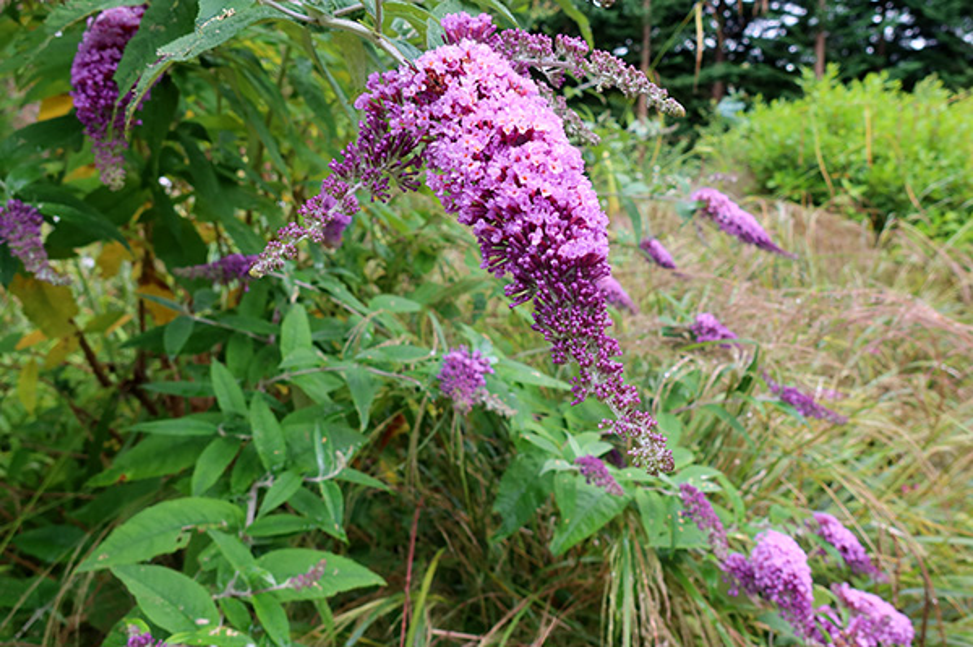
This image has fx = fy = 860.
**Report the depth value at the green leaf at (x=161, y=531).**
0.628 metres

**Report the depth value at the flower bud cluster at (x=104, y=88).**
0.648 metres

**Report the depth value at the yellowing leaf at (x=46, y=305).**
0.872 metres

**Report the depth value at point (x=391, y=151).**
0.460 metres

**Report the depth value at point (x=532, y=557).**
1.012 metres

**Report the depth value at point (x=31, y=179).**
0.718 metres

